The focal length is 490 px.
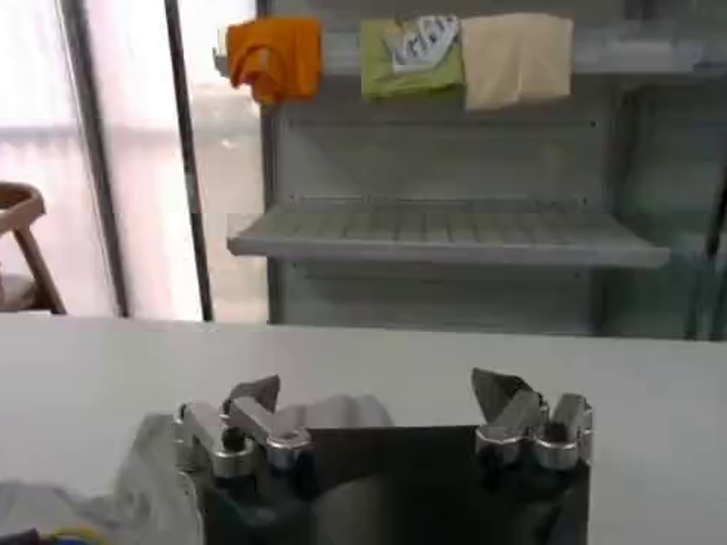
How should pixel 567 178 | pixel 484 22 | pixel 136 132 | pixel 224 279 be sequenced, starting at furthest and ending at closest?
pixel 136 132 → pixel 224 279 → pixel 567 178 → pixel 484 22

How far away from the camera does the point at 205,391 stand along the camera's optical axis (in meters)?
0.387

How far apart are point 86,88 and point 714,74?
173.4 cm

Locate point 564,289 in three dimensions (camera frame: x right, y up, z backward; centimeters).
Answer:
(55.5, -4.7, -134.5)

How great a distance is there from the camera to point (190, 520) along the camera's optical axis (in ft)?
0.876

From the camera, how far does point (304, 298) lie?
1463mm

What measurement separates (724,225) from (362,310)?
0.898m

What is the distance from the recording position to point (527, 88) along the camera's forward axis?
35.07 inches

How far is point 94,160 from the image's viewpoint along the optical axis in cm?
169.4

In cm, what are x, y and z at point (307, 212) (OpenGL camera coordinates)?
(-14.3, 15.1, -124.9)

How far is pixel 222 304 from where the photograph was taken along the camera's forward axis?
1.540m

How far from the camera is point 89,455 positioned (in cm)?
31.7

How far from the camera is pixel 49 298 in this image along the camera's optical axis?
1547mm

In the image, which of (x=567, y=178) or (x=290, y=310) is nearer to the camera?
(x=567, y=178)

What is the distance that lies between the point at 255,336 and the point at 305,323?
1016 millimetres

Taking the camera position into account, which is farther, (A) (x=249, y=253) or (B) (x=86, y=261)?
(B) (x=86, y=261)

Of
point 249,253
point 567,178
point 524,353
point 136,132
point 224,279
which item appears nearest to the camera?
point 524,353

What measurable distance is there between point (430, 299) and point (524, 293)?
0.865ft

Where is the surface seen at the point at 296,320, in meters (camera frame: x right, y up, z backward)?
(-0.202, -0.146, -1.489)

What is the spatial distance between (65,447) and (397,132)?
3.714 ft

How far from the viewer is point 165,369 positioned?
0.420 meters

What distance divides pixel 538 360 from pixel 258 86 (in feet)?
2.496

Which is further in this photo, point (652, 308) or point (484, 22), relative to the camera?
point (652, 308)
